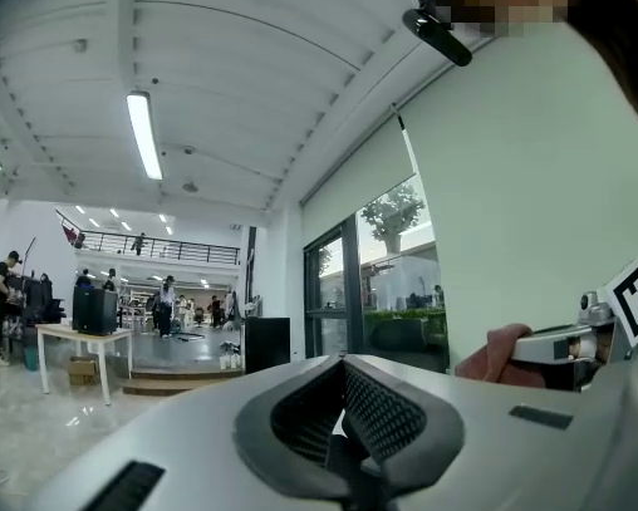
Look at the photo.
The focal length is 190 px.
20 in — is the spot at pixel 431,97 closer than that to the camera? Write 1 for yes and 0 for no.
0
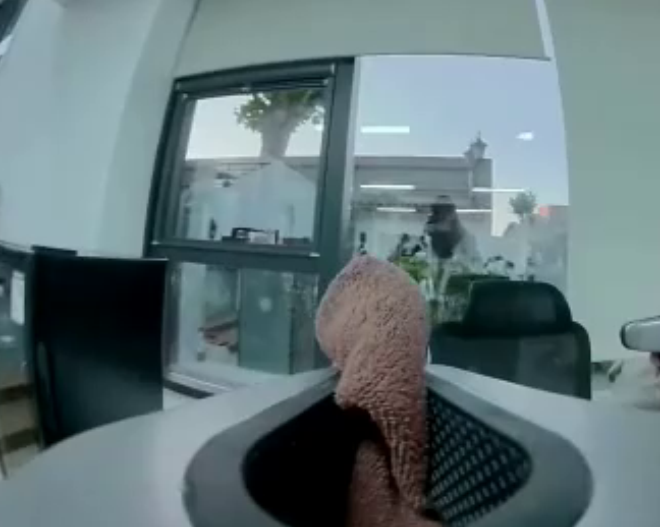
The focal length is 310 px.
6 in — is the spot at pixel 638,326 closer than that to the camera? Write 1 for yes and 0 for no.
0
